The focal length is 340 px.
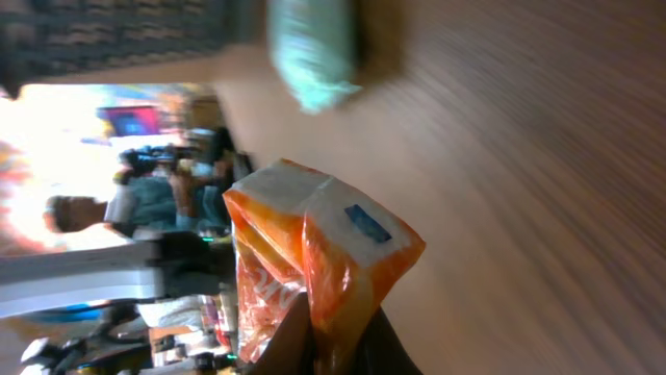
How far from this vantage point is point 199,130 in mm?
2342

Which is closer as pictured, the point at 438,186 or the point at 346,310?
the point at 346,310

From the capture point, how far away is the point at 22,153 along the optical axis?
2.414 meters

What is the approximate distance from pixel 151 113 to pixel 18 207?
125.1 cm

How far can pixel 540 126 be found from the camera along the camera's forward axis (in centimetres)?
11.8

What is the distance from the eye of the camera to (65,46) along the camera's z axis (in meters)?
0.353

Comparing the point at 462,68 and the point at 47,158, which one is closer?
the point at 462,68

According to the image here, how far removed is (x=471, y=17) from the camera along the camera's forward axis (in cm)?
13.6

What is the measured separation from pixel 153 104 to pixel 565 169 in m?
2.798

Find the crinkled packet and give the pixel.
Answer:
[311, 245]

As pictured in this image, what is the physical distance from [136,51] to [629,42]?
44.2cm

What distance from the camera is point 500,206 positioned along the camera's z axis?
0.139 meters

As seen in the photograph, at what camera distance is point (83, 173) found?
2.540 meters

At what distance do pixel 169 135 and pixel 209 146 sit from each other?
0.688 metres

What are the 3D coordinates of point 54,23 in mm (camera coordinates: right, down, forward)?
(-276, -163, 336)

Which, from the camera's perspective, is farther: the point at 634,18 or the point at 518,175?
the point at 518,175

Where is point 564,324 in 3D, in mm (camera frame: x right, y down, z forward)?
(86, 50, 122)

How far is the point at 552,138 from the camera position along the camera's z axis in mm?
115
